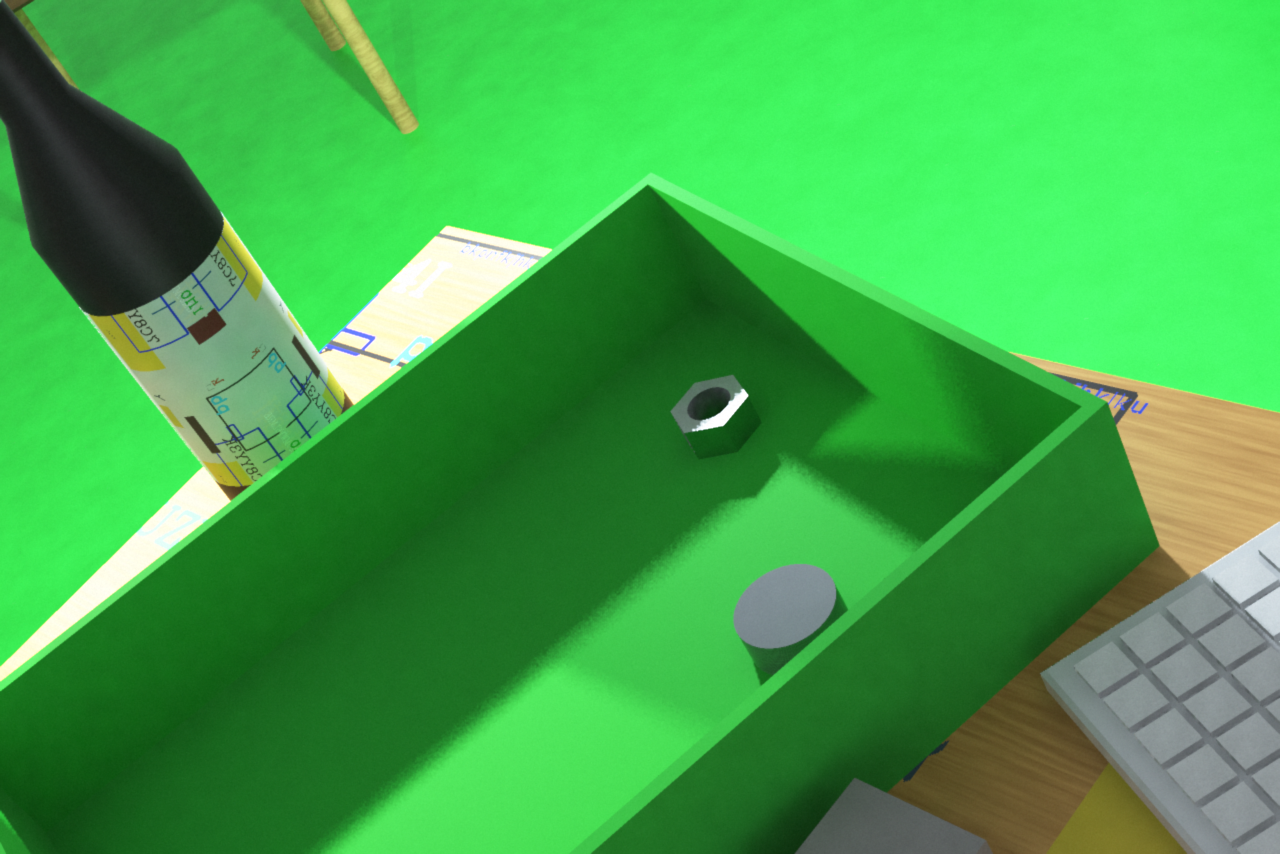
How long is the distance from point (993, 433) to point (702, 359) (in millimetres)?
188

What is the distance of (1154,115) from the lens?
205.4cm

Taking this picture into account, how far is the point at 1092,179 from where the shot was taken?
6.626ft

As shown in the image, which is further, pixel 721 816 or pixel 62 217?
pixel 62 217

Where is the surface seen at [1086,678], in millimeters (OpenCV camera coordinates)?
(152, 86, 664)

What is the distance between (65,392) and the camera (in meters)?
2.601

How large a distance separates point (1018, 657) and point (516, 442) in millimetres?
298

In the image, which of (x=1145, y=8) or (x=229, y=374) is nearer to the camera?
(x=229, y=374)

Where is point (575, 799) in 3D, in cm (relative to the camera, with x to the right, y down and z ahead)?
(-2.4, 14.1, 74.0)

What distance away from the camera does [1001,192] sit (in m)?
2.068

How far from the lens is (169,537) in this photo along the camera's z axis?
98.9cm

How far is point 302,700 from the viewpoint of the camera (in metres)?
0.849

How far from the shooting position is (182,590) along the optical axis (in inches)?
33.34

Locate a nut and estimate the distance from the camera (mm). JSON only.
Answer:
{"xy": [716, 417], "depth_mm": 843}

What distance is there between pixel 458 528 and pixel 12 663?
0.250 meters

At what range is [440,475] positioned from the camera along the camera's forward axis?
896 mm

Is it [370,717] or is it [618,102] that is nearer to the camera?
[370,717]

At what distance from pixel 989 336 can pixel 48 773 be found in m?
1.243
